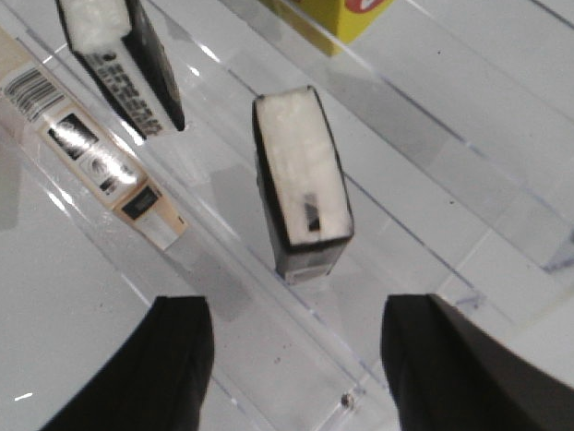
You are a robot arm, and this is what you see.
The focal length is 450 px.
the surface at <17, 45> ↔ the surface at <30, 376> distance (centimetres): 18.4
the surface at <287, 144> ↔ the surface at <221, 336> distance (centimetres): 16.4
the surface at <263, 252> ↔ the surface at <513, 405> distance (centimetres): 22.4
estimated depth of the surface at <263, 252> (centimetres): 28.9
